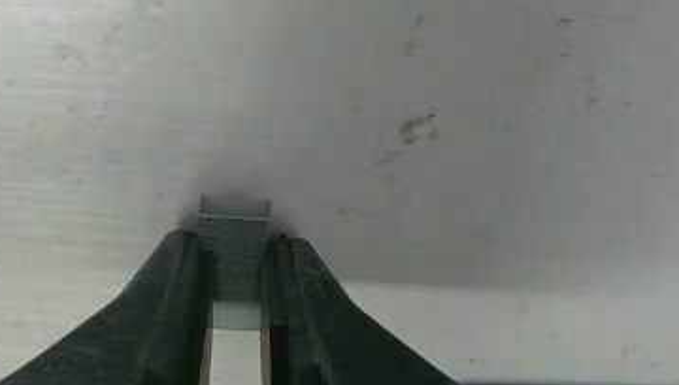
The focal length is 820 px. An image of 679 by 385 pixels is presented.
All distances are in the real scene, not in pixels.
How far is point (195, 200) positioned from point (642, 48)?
0.08 meters

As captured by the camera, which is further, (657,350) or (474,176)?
(657,350)

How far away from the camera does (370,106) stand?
13.3 centimetres

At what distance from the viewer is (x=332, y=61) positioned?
128 mm

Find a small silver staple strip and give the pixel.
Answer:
(234, 214)

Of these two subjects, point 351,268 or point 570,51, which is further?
point 351,268

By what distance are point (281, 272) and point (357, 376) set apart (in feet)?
0.13

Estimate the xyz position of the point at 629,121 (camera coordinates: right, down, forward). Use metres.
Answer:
(0.046, -0.012, 0.136)

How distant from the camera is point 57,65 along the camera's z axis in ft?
0.41

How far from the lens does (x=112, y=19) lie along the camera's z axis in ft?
0.40

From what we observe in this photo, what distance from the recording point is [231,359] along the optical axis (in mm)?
167

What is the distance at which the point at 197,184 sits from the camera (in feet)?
0.46

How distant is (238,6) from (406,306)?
68mm

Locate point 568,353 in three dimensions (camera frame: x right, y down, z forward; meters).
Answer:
(0.044, 0.031, 0.168)

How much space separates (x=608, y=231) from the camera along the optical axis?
150 millimetres

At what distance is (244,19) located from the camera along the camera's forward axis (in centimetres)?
12.3

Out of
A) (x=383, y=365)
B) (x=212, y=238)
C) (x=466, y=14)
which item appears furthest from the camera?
(x=212, y=238)

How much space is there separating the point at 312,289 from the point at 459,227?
0.04 m
